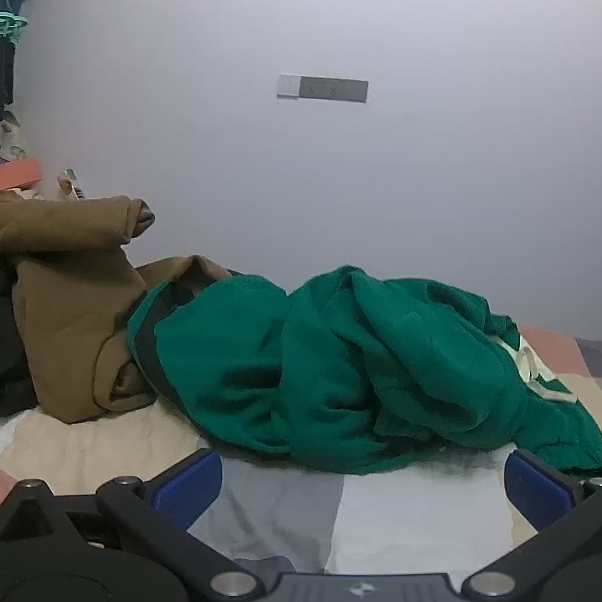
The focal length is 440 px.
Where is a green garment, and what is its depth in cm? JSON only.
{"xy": [350, 373], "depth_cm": 45.0}
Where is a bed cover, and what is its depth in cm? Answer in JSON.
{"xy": [441, 514], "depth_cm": 40.1}
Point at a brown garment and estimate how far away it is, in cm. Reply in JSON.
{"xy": [76, 291], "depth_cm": 49.1}
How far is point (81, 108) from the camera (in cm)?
140.8
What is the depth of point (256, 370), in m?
0.451
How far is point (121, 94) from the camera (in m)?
1.406
